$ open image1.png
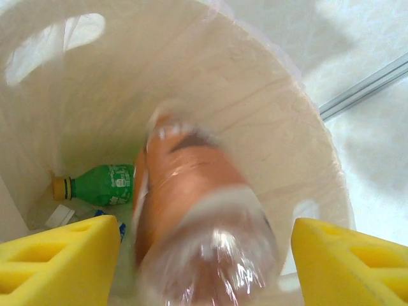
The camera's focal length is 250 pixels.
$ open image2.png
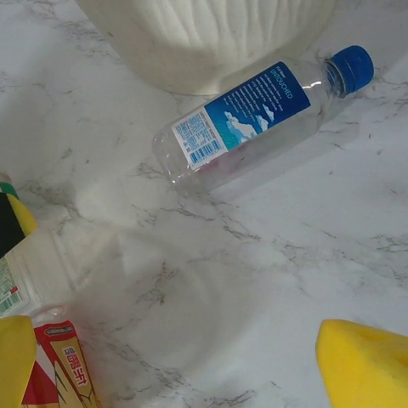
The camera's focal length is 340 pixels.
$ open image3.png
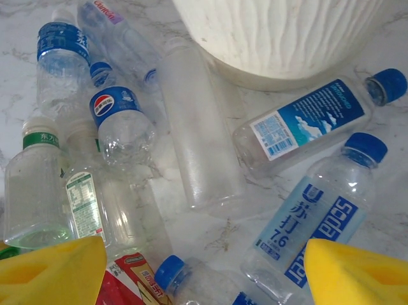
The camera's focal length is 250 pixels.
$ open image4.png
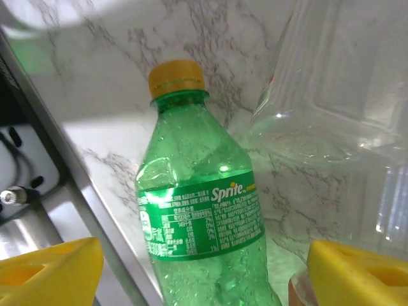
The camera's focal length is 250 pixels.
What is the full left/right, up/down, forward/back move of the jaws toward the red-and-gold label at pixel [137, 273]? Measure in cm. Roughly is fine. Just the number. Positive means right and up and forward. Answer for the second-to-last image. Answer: [-6, -13, 9]
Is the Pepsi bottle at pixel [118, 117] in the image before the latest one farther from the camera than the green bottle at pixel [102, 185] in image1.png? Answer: nope
